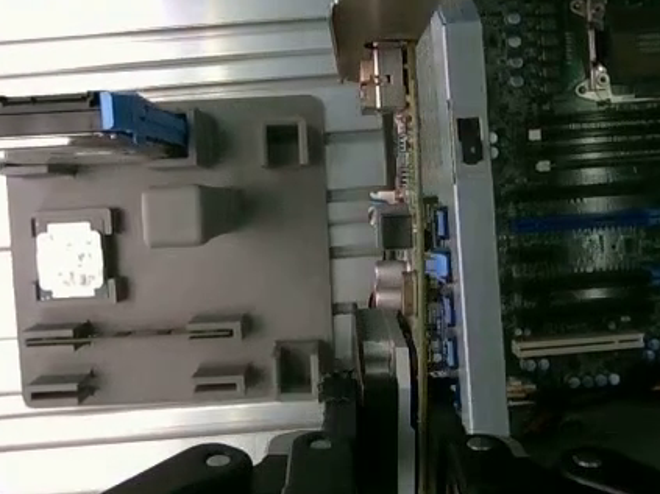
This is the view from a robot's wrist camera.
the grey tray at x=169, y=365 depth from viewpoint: 43.4 cm
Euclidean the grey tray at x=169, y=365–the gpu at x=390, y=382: 32.8 cm
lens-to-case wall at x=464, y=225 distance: 26.0 cm
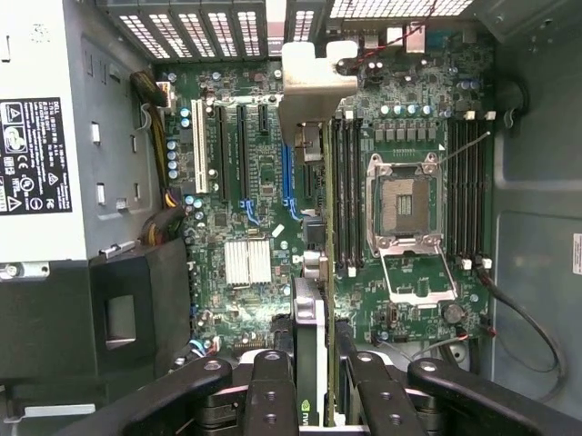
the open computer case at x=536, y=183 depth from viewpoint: 30.4 cm
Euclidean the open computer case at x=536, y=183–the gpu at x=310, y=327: 27.7 cm
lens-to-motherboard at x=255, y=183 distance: 35.1 cm
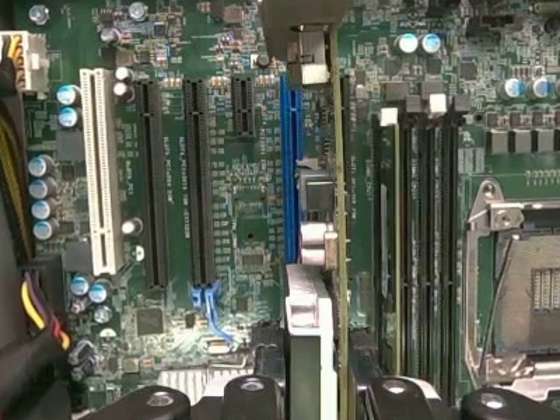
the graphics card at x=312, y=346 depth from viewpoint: 13.4 cm
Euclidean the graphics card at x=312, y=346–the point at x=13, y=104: 16.7 cm
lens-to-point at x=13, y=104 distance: 22.4 cm
